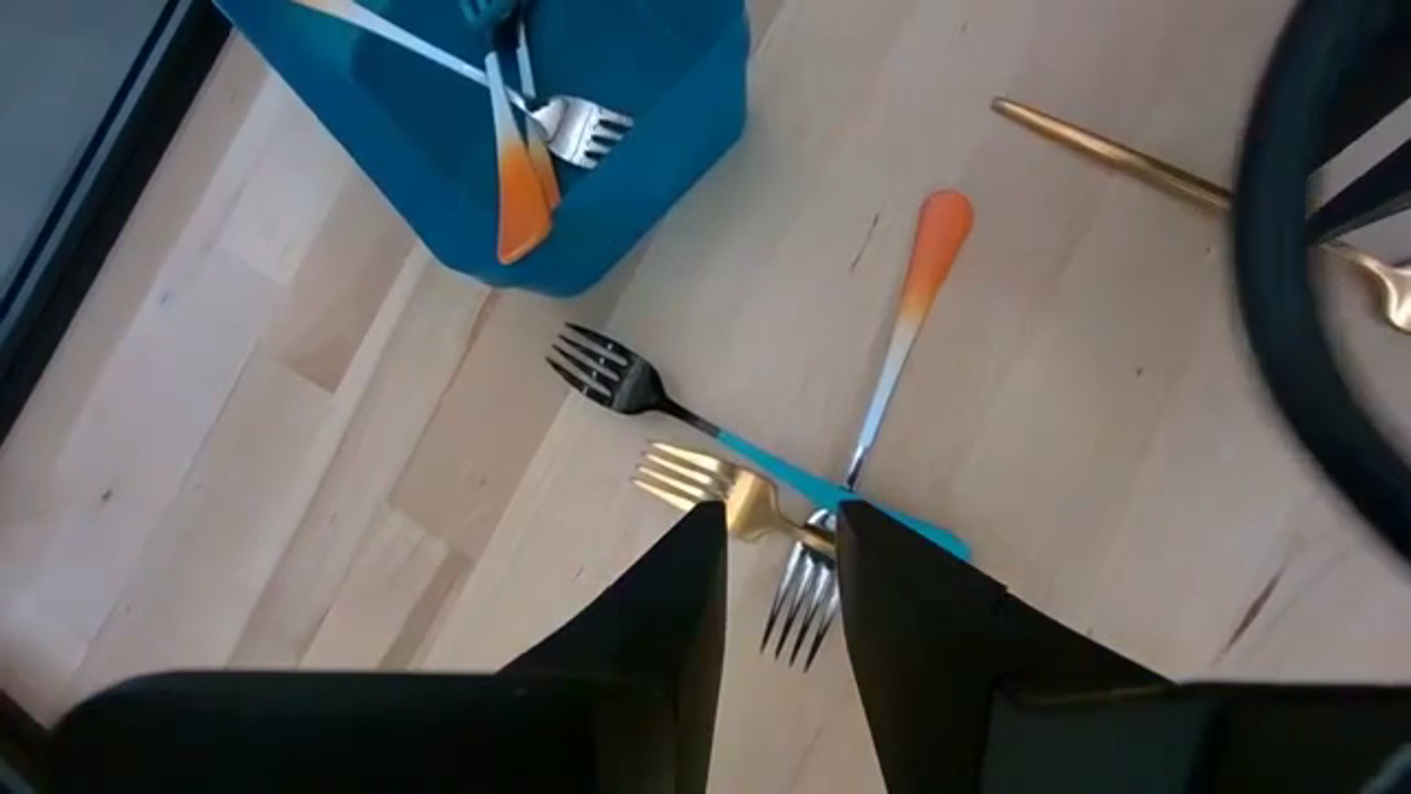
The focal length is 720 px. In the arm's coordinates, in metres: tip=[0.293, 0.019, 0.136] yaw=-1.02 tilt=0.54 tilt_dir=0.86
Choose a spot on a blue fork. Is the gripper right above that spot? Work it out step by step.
Blue fork: pixel (770, 464)
Going straight down, the gripper lands at: (818, 525)
Gap right in the image ~ -0.016 m
Gap up in the image ~ 0.022 m
Image right, in the arm's axes = (cos(yaw), sin(yaw)) = (cos(-1.02), sin(-1.02)) = (0.523, -0.852)
Image up, in the arm's axes = (-sin(yaw), cos(yaw)) = (0.852, 0.523)
Move = gap right * image right + gap up * image up = -0.016 * (0.523, -0.852) + 0.022 * (0.852, 0.523) = (0.010, 0.025) m
Goal = tip + move = (0.293, 0.019) + (0.010, 0.025) = (0.303, 0.044) m
Distance to move = sqrt(0.010**2 + 0.025**2) = 0.027 m
Lined up (within 0.02 m)? 0.027 >= 0.02, so no
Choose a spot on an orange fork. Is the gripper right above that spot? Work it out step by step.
Orange fork: pixel (896, 378)
Going straight down, the gripper lands at: (818, 525)
Gap right in the image ~ 0.029 m
Gap up in the image ~ 0.051 m
Image right, in the arm's axes = (cos(yaw), sin(yaw)) = (cos(-1.02), sin(-1.02)) = (0.523, -0.852)
Image up, in the arm's axes = (-sin(yaw), cos(yaw)) = (0.852, 0.523)
Move = gap right * image right + gap up * image up = 0.029 * (0.523, -0.852) + 0.051 * (0.852, 0.523) = (0.059, 0.002) m
Goal = tip + move = (0.293, 0.019) + (0.059, 0.002) = (0.352, 0.021) m
Distance to move = sqrt(0.059**2 + 0.002**2) = 0.059 m
Lined up (within 0.02 m)? 0.059 >= 0.02, so no
